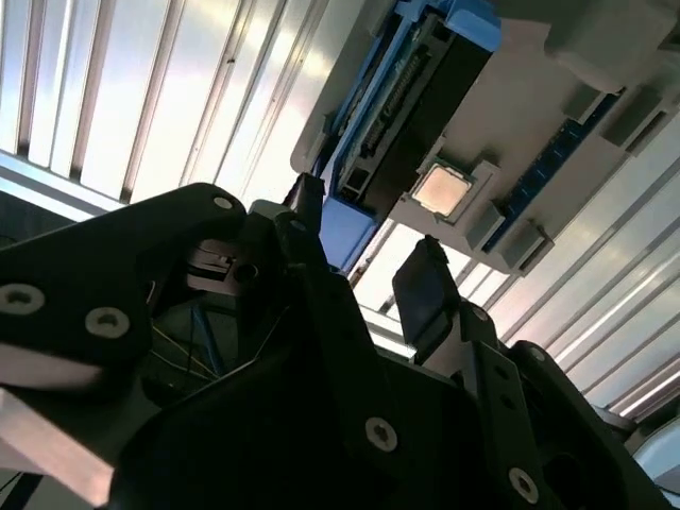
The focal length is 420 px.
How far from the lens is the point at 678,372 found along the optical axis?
41.8 cm

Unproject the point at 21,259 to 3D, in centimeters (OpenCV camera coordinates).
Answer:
(-5.2, 0.1, 6.9)

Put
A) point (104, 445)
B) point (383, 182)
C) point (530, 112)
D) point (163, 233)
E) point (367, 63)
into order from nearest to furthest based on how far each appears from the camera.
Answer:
point (104, 445) < point (163, 233) < point (383, 182) < point (367, 63) < point (530, 112)

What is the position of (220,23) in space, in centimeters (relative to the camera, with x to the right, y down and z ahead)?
(-7.6, -14.6, 26.8)

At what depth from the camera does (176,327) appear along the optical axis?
4.769 ft

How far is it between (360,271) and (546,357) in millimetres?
251

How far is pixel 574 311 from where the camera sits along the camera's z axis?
0.38 metres

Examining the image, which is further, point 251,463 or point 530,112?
point 530,112

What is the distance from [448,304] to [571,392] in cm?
3.9

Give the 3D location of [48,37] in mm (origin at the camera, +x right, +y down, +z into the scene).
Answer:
(-192, -142, 276)

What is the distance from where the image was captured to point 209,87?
28.9 centimetres

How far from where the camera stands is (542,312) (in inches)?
15.12

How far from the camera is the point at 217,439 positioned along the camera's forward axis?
0.06 m

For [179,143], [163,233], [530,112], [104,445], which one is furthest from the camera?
[179,143]

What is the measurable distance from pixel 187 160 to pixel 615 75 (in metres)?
0.28

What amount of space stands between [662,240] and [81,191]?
1.548 ft

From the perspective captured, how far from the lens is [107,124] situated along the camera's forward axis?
305 millimetres

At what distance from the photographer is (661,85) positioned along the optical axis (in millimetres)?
271

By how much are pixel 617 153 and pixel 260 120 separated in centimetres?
25.5

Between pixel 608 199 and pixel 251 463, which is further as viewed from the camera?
pixel 608 199

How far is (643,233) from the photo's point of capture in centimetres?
33.7

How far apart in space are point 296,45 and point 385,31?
0.222ft
